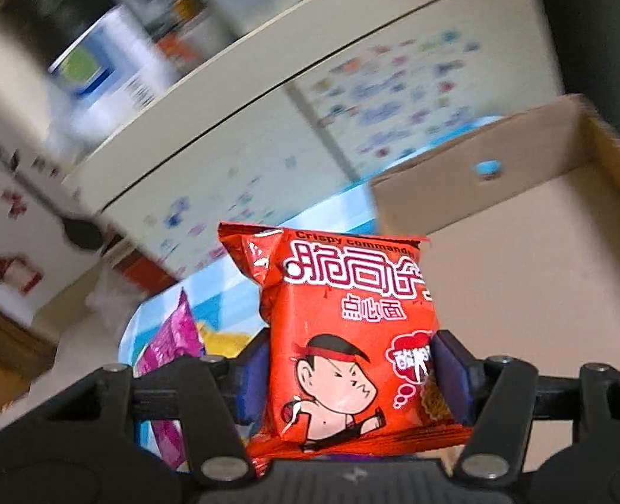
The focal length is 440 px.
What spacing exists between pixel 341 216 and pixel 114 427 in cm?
40.9

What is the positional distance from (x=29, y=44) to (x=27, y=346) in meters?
1.116

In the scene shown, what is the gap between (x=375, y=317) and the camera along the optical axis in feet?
0.416

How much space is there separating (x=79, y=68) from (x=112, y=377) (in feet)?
1.361

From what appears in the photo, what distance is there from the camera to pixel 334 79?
400 millimetres

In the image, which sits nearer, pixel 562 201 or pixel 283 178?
pixel 562 201

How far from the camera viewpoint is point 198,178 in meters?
0.462

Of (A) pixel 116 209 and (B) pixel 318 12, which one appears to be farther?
(A) pixel 116 209

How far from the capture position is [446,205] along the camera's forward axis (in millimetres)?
354

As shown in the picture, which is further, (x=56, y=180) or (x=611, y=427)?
(x=56, y=180)

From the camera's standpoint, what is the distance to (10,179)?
944mm

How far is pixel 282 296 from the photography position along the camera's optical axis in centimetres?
12.6

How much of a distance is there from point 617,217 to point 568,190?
0.051 m

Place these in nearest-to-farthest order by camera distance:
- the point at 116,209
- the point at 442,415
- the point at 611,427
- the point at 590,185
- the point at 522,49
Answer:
the point at 611,427
the point at 442,415
the point at 590,185
the point at 522,49
the point at 116,209

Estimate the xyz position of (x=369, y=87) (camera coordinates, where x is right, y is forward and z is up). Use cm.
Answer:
(5.6, 40.9, 16.0)

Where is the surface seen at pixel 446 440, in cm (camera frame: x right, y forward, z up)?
(3.7, 11.2, -5.3)

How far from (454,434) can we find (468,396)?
0.086 feet

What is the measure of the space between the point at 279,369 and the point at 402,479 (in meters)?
0.064

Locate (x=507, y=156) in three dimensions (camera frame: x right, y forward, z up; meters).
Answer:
(0.156, 0.322, 0.076)

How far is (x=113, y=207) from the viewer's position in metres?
0.473

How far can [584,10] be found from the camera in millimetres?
368

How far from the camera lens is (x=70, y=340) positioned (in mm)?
1280

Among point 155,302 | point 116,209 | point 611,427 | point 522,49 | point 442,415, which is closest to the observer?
point 611,427
